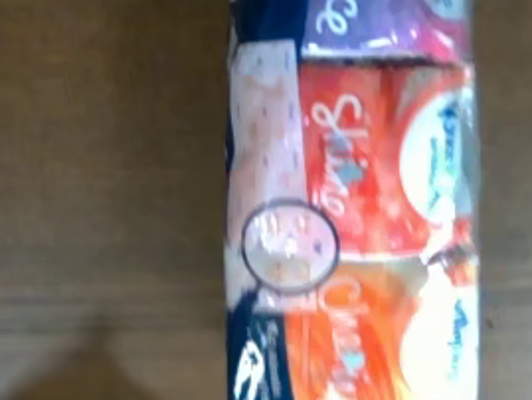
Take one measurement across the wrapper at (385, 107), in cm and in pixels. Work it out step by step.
Physical span ≈ 6.5 cm
Opposite edges: (230, 107), (475, 107)
Span in pixels = 475 - 230 = 245 px
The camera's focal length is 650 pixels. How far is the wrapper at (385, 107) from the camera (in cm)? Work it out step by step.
Distance = focal length × physical span / span in pixels = 650 × 6.5 / 245 = 17.2 cm
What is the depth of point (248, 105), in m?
0.168
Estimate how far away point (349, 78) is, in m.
0.162
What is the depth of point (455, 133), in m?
0.170
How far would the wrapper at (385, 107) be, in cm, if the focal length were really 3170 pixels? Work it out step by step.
Distance = focal length × physical span / span in pixels = 3170 × 6.5 / 245 = 84.1 cm
